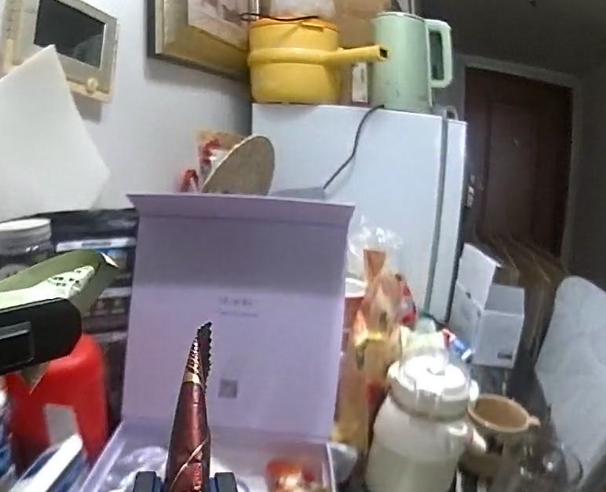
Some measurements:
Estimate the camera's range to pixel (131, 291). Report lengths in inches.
19.1 inches
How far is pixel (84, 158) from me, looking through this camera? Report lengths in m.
0.660 meters
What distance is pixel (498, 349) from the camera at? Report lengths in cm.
84.4 centimeters
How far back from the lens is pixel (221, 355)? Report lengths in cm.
47.2 centimeters
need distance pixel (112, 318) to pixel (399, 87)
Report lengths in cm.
86.0 centimeters
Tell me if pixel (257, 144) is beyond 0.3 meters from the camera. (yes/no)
yes
